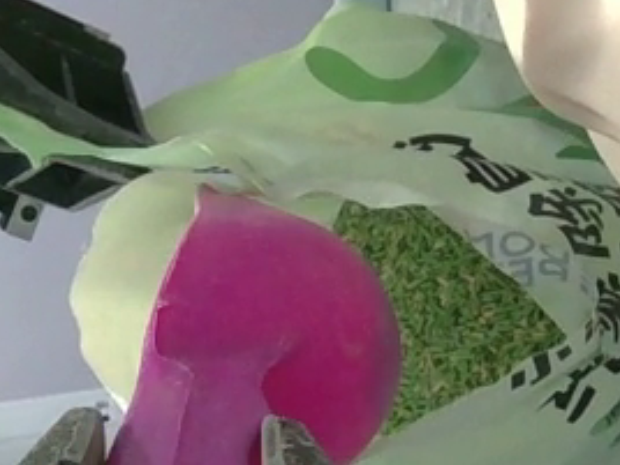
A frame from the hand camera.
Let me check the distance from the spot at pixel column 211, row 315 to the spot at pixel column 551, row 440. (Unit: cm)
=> The Euclidean distance from the spot at pixel column 211, row 315 to the spot at pixel column 551, row 440 measures 13.3 cm.
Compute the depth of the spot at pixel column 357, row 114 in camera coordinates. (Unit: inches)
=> Seen from the camera, the spot at pixel column 357, row 114 lies at a depth of 13.2 in.
